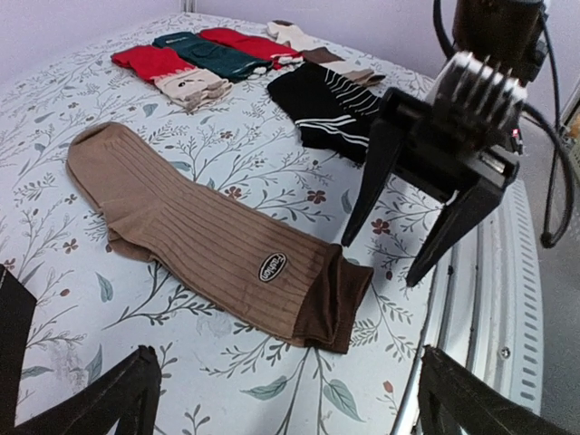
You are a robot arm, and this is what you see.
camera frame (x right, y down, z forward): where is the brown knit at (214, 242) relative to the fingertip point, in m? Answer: (-0.053, -0.031, 0.125)
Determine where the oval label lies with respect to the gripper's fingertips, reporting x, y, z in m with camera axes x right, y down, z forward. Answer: (-0.009, -0.017, 0.120)
